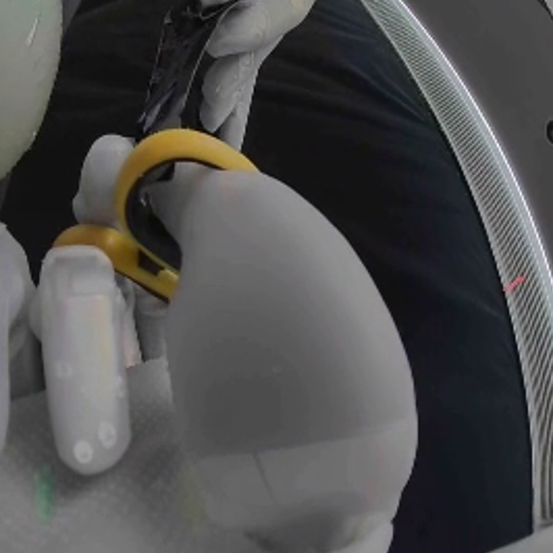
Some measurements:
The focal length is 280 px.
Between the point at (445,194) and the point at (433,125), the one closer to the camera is the point at (445,194).
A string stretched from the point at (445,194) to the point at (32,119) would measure 141 centimeters.
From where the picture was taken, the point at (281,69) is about 100 centimeters away.
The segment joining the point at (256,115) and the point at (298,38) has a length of 57 centimeters.
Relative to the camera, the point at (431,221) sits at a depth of 105 centimeters.
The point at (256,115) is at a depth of 86 centimeters.
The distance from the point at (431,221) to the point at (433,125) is 58 centimeters.
